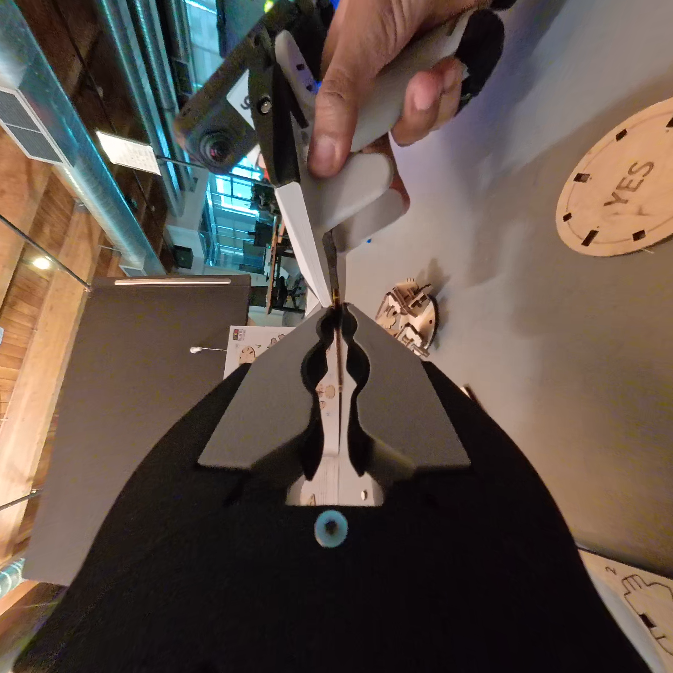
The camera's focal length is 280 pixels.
1. What's the z-distance of the spot at pixel <224, 399> from the camera? No need to be exact.
Depth: 0.08 metres.
2. Distance of the spot at pixel <4, 284> from the lens? No need to be exact.
It's about 2.66 metres away.
3. Between the spot at pixel <224, 399> and the spot at pixel <211, 354>, how far is it? No need to be exact.
I get 0.40 metres.
